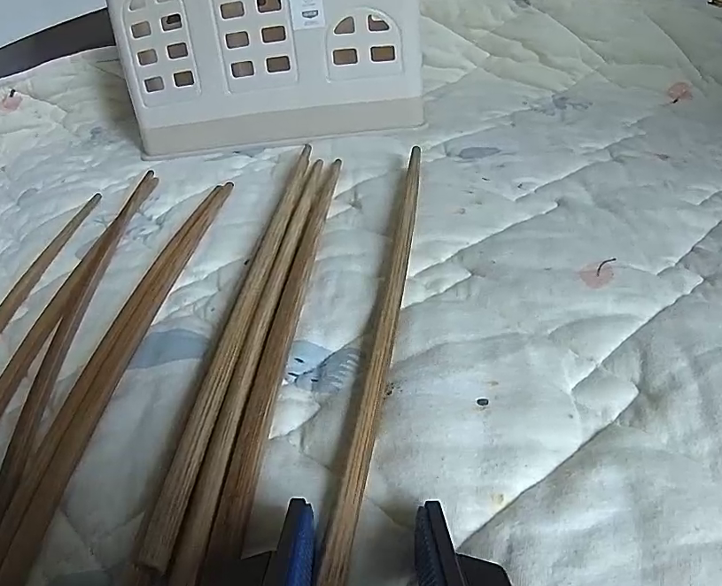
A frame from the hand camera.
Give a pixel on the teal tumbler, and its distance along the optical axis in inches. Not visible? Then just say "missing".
missing
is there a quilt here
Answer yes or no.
Yes.
